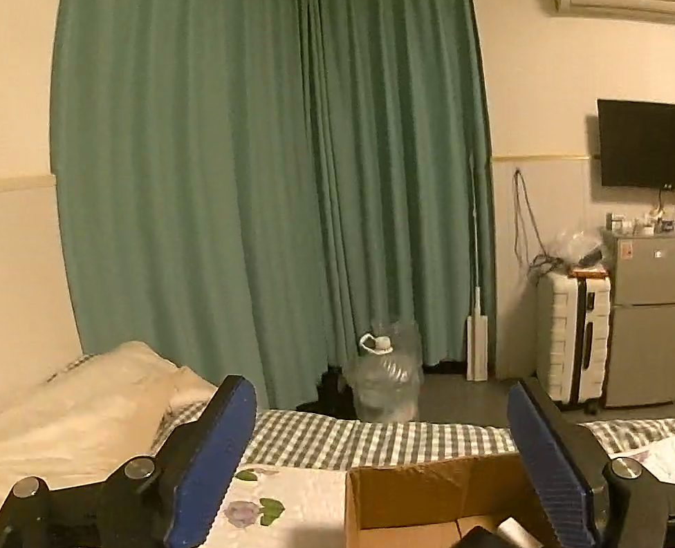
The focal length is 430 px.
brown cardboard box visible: yep
